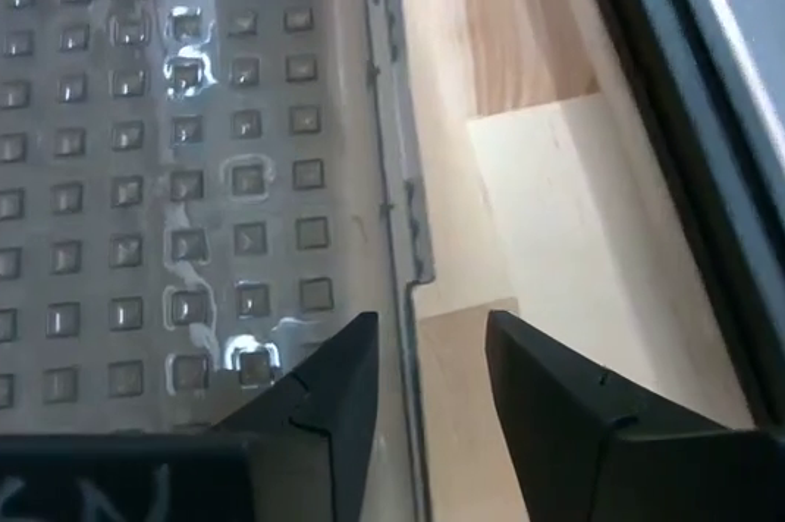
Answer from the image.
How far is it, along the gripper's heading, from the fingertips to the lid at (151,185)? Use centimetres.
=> 3.8 centimetres
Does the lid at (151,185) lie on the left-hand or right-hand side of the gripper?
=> left
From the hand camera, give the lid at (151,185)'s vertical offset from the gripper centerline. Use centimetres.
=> 2.6 centimetres up
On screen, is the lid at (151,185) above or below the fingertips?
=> above
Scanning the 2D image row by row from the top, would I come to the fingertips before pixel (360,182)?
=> no
